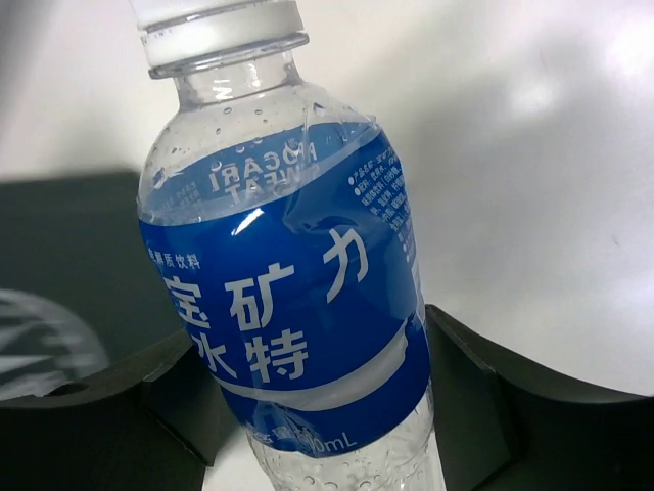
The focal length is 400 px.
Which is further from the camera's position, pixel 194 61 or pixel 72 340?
pixel 72 340

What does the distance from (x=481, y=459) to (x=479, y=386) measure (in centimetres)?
1.5

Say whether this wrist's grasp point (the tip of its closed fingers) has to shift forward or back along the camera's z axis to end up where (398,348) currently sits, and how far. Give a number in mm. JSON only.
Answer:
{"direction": "back", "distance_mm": 56}

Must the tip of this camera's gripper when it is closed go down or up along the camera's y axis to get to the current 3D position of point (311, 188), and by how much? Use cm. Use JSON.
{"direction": "up", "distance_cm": 3.3}

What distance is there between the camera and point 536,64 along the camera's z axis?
212mm

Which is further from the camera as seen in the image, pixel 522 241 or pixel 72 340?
pixel 72 340

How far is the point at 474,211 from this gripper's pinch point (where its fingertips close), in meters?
0.15

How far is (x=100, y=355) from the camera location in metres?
0.31

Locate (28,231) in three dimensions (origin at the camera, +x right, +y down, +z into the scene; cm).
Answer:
(-23.1, -1.4, 30.0)

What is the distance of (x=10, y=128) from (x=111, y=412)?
1.855 feet

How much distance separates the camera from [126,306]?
0.31 m

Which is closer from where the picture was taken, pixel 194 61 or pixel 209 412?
pixel 194 61

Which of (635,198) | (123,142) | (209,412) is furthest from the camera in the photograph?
(123,142)

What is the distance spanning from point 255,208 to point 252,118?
0.068ft

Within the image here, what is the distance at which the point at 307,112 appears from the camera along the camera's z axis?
8.1cm

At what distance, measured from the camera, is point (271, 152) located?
7.5 cm

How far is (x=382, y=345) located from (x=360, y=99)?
0.21 meters

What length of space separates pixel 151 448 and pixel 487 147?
0.23m

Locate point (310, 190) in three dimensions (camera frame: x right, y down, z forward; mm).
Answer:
(-4, -11, 74)

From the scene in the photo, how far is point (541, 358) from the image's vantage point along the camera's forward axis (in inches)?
10.36

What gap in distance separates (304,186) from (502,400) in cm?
5.2

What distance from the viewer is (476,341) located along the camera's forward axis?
0.10 meters

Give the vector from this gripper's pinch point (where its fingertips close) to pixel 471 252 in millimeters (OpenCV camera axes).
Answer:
(93, -20, 114)

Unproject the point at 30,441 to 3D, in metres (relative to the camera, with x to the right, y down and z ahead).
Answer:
(-0.038, 0.024, 0.049)

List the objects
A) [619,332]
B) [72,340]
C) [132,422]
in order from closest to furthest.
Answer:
[132,422]
[619,332]
[72,340]

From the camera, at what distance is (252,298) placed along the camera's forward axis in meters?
0.07

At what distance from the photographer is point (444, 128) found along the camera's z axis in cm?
24.6
